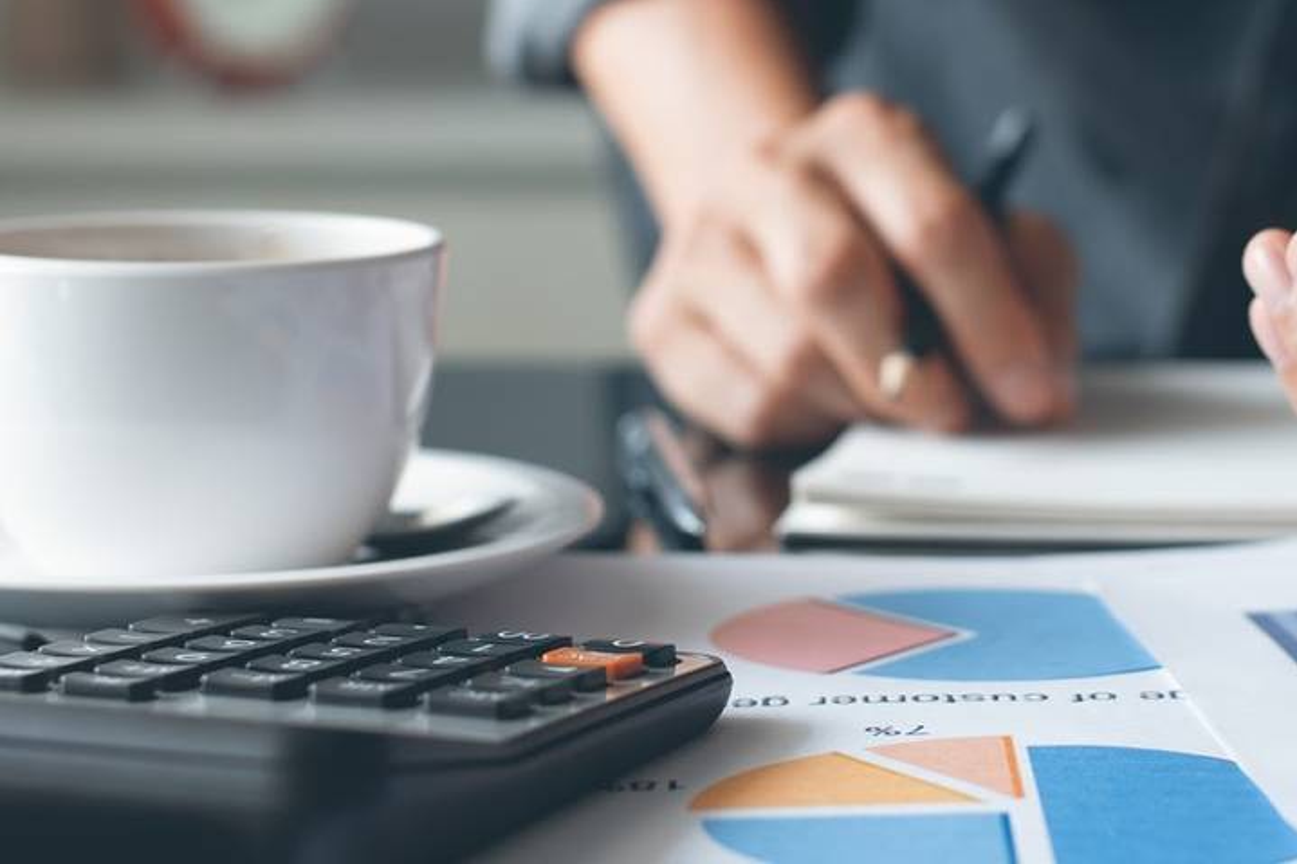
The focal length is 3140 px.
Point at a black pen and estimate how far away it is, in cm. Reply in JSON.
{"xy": [994, 206], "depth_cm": 74.3}
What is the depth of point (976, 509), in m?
0.62
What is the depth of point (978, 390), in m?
0.70
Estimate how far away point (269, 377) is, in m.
0.53
